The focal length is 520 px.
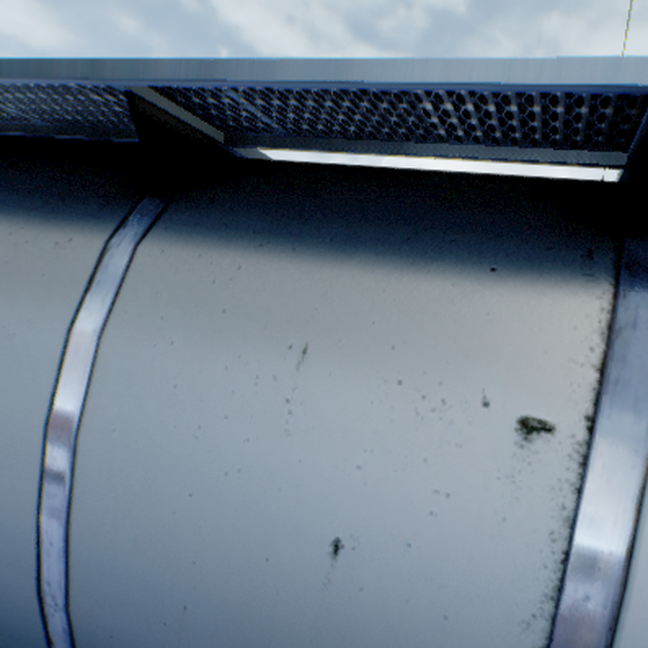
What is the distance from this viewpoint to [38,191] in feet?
7.36

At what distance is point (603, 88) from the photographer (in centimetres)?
125

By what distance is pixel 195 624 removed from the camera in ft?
5.02

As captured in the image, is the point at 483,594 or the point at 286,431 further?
the point at 286,431

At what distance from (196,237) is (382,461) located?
3.25 ft

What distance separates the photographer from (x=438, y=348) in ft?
4.52

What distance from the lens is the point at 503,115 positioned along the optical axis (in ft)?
5.28

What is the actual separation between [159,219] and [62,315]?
460 mm

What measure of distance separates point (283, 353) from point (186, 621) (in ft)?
2.89

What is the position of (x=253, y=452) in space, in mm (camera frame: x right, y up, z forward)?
(-196, -376, 1479)

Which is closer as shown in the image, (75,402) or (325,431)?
(325,431)

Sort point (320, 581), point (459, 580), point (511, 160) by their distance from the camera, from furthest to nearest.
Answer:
point (511, 160) → point (320, 581) → point (459, 580)

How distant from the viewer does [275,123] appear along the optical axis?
2087mm

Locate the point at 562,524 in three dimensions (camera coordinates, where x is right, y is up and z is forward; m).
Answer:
(0.57, -0.48, 1.14)

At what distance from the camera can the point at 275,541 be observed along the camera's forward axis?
55.9 inches

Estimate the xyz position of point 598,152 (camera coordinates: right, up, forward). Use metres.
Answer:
(0.92, 0.56, 1.76)

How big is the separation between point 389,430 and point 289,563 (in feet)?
1.56

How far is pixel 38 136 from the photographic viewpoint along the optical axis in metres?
2.83

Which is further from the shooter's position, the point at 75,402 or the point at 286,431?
the point at 75,402

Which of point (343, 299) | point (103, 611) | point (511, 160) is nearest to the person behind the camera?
point (343, 299)

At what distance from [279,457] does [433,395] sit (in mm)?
465

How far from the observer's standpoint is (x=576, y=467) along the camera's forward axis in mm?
1158

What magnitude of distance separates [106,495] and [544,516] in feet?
4.31
